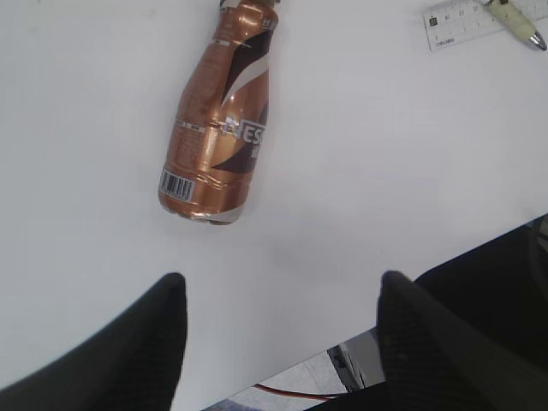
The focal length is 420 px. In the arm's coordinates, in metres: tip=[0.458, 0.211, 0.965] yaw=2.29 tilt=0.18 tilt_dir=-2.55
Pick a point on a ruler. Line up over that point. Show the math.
Ruler: at (454, 21)
Where the gripper would land: (273, 185)
Offset right in the picture ≈ 0.124 m
Offset up in the picture ≈ 0.116 m
Picture right, in the arm's axes = (cos(yaw), sin(yaw)) = (cos(2.29), sin(2.29)) = (-0.659, 0.752)
Picture up, in the arm's axes = (-sin(yaw), cos(yaw)) = (-0.752, -0.659)
Move = offset right × picture right + offset up × picture up = 0.124 × (-0.659, 0.752) + 0.116 × (-0.752, -0.659) = (-0.169, 0.017) m
Goal = tip + move = (0.458, 0.211) + (-0.169, 0.017) = (0.289, 0.228) m
Distance to move = √((-0.169)² + 0.017²) = 0.170 m
Lined up before the move (within 0.02 m)? 0.170 ≥ 0.02, so no
